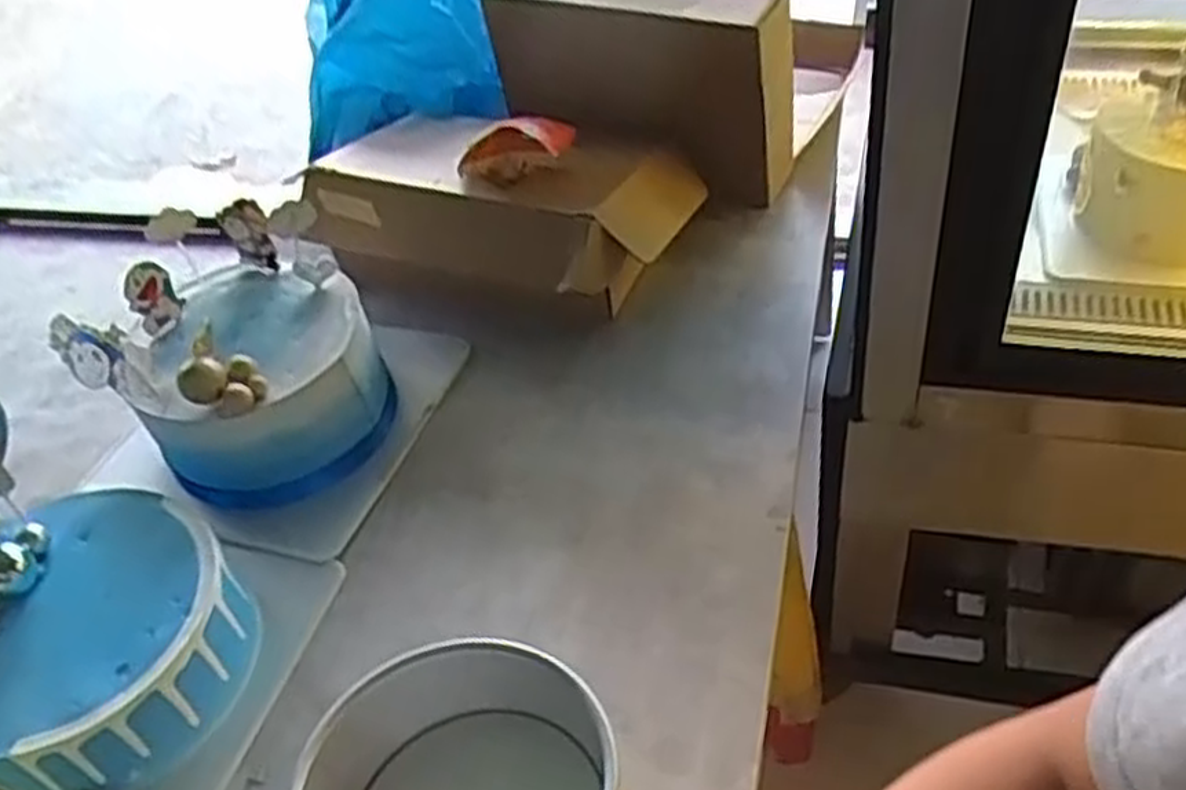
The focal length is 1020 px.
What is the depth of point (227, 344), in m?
0.779
